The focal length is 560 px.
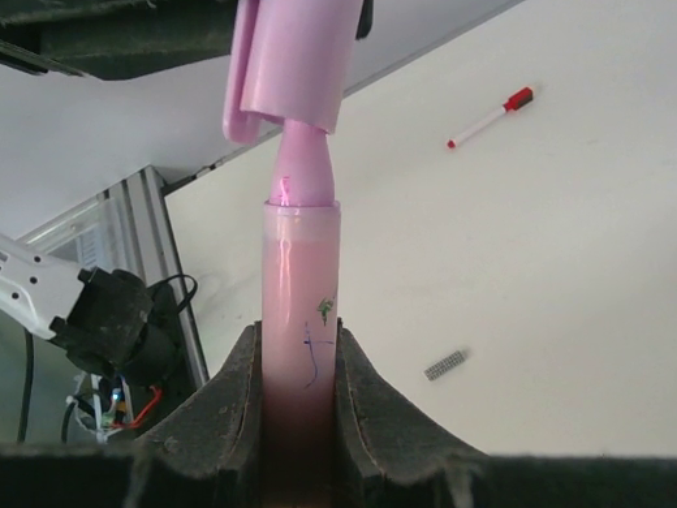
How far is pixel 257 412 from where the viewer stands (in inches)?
3.58

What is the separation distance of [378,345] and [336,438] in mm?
434

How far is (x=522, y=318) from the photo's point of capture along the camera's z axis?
0.496 m

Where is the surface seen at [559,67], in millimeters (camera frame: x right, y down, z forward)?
(243, -206, 639)

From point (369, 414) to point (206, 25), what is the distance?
0.266 feet

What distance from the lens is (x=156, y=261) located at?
669 mm

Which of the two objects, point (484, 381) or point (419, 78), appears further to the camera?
point (419, 78)

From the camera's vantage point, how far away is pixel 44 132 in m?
0.683

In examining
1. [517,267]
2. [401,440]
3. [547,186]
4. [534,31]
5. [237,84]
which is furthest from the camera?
[534,31]

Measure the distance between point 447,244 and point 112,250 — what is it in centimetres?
42.0

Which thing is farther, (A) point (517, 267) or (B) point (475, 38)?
(B) point (475, 38)

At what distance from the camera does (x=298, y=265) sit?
0.327 ft

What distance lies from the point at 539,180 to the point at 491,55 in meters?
0.201

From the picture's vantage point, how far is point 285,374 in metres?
0.102

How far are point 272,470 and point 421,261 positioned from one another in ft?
1.532

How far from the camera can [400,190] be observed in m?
0.615

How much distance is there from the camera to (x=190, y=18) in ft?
0.368

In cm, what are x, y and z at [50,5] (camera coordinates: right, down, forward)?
(-5.4, -4.6, 10.3)

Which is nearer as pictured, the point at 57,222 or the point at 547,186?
the point at 547,186

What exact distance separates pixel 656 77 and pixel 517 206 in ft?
0.663

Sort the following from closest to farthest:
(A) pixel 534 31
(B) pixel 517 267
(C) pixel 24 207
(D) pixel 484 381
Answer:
(D) pixel 484 381 < (B) pixel 517 267 < (A) pixel 534 31 < (C) pixel 24 207

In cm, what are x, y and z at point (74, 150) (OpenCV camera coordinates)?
(-34.5, -13.5, 71.8)

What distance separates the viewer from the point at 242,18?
0.309ft
